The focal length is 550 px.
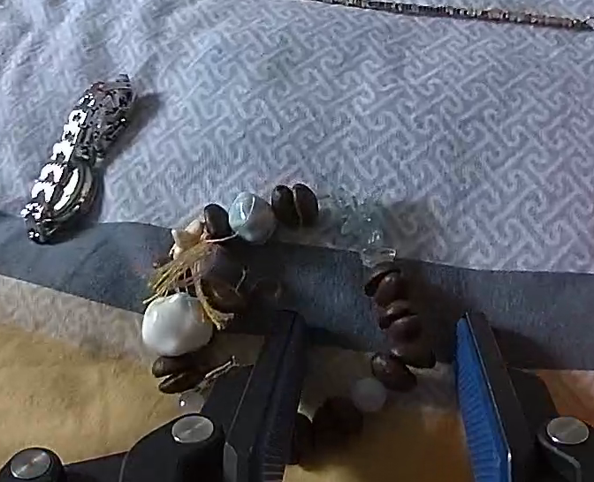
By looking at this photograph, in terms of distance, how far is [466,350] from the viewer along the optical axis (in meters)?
0.103

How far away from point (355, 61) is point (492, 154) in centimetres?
4.9

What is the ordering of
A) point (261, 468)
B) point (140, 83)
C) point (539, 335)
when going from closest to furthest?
point (261, 468) < point (539, 335) < point (140, 83)

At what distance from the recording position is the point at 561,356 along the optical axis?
0.110m

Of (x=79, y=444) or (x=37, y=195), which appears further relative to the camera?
(x=37, y=195)

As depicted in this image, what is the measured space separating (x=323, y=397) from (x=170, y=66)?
4.36 inches

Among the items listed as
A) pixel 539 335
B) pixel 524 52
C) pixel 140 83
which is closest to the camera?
pixel 539 335

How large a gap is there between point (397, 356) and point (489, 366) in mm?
24

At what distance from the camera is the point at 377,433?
0.110 metres

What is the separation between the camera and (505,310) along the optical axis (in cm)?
11.6

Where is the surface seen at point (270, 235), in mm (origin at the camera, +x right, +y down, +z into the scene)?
(-6, -1, 129)

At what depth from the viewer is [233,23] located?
0.166 meters

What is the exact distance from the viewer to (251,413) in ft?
0.275

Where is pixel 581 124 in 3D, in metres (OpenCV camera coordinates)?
(0.076, -0.031, 0.131)

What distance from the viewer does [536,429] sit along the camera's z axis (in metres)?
0.075

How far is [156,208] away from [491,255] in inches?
3.39

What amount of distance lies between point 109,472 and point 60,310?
0.071 metres

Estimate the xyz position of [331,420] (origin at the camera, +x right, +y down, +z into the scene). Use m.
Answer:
(0.006, 0.038, 0.111)

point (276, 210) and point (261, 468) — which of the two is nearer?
point (261, 468)

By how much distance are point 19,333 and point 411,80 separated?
0.425 ft

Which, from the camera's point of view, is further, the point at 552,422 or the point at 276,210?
the point at 276,210

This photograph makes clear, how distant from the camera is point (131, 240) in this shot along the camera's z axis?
140 mm

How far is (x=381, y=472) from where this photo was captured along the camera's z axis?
0.349 ft
